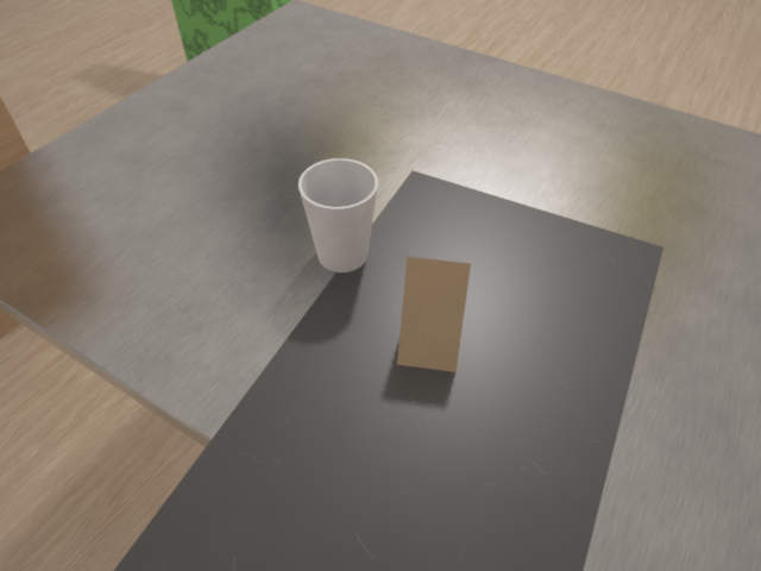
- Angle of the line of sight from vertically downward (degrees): 41
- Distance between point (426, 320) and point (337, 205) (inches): 7.4
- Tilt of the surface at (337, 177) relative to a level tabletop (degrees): 83
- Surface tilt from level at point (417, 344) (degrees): 64
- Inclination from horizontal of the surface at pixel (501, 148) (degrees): 0
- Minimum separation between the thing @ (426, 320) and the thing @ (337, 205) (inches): 3.2
